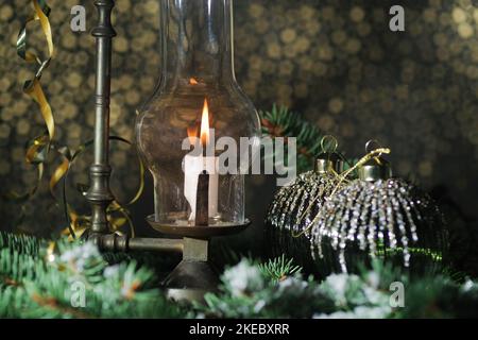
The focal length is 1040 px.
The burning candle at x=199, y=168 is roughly 0.8 in across.
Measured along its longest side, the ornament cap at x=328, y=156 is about 0.9 in.
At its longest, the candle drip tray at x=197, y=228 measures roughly 2.2 in.
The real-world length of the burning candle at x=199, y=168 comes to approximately 2.9 in.
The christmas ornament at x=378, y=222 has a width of 3.0 in.
